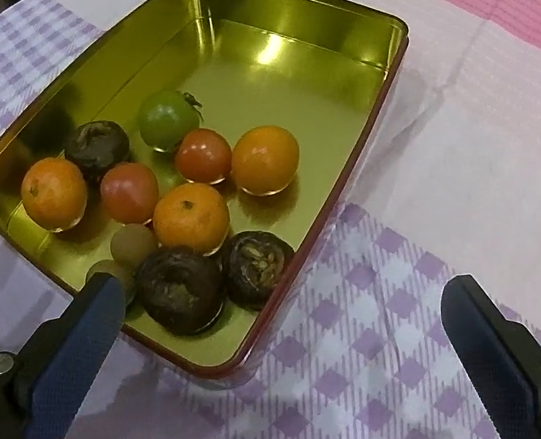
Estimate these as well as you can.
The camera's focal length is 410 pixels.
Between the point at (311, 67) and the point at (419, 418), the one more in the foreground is the point at (419, 418).
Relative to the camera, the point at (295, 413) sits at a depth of 174 mm.
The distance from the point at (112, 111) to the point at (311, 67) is 142 mm.
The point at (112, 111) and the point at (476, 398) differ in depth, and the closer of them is the point at (476, 398).
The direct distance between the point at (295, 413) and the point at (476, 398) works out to 87 mm.
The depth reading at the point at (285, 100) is 262 mm.
